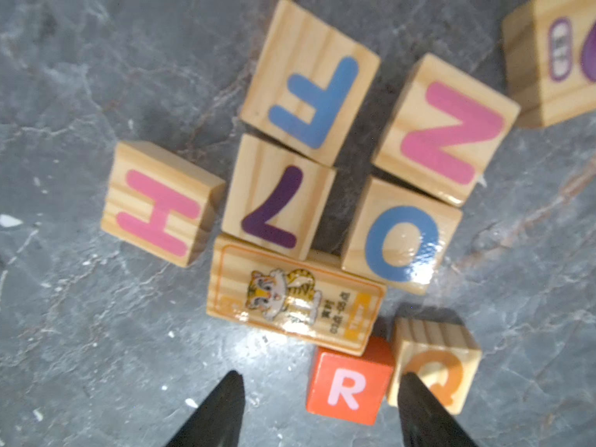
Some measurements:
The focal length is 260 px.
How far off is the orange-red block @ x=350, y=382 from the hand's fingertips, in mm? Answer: 11 millimeters
